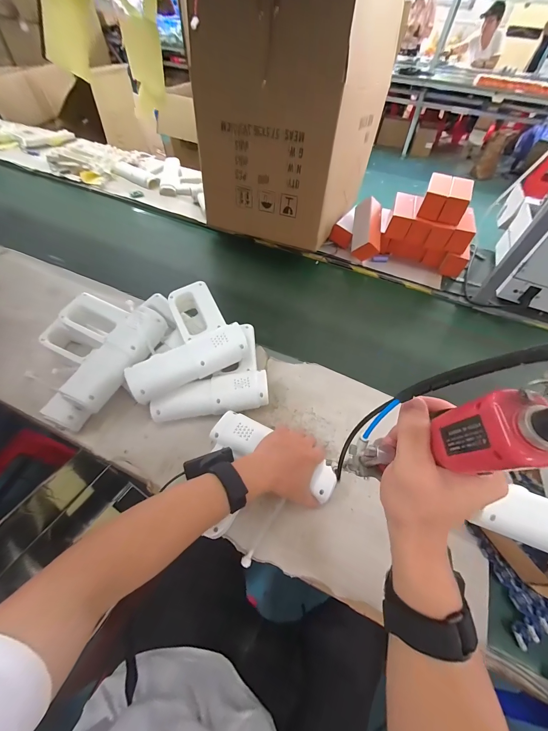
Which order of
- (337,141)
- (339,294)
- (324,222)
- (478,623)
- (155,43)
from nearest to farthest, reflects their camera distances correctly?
(155,43) < (478,623) < (337,141) < (324,222) < (339,294)

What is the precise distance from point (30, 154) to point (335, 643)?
231.1 cm

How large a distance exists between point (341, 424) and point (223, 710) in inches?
17.80

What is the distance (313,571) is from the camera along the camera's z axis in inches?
16.33

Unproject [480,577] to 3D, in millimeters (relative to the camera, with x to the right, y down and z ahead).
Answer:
(296, 303, 400)

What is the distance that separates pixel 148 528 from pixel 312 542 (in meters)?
0.254

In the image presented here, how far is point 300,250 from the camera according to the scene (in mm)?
878

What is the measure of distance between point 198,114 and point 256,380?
69.8 cm

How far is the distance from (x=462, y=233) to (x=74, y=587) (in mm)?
1050

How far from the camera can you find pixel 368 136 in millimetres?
865

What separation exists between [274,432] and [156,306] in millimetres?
413

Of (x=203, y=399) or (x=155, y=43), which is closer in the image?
(x=155, y=43)

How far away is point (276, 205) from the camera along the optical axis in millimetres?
758

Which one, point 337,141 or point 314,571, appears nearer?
point 314,571

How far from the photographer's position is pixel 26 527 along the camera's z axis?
76.6 cm

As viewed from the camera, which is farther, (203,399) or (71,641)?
(203,399)

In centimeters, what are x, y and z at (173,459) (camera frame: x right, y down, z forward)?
(-17.5, 16.4, 48.5)

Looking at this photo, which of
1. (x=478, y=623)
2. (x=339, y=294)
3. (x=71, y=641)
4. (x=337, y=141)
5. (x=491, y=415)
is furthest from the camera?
(x=339, y=294)

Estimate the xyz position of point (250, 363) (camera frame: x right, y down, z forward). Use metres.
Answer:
(-0.046, -0.003, 0.547)

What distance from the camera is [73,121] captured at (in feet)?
6.003

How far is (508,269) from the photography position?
2.356 feet

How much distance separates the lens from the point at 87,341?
645 millimetres

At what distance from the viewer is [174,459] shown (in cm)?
48.4
